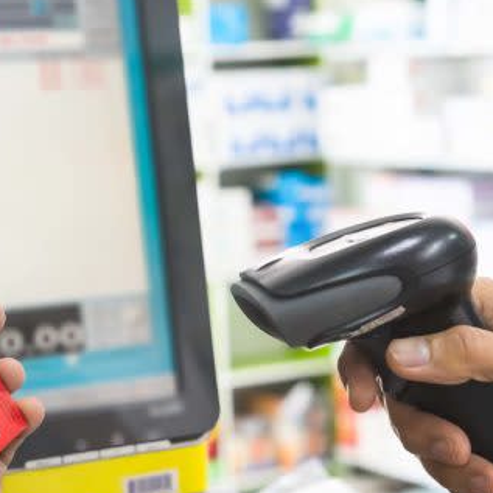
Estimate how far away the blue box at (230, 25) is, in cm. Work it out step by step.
Opposite edges: (230, 1), (230, 43)
Real size ≈ 13.2 cm
Size in pixels = 43 - 1 = 42 px
Focal length ≈ 1320 px
Distance from the camera = focal length · real size / size in pixels = 1320 · 13.2 / 42 = 414.9 cm
